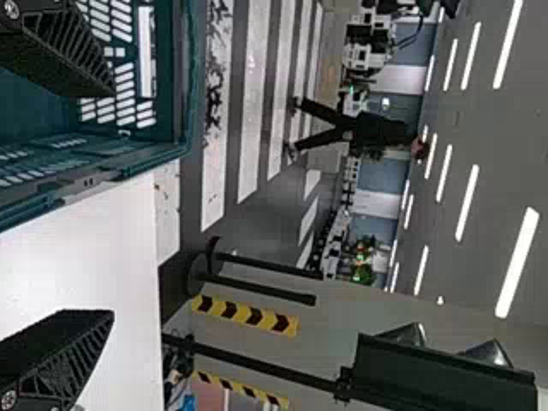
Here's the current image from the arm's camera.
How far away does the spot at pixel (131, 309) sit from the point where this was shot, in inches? 24.1 in
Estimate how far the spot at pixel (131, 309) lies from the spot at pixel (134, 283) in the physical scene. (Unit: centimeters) 4.5 cm
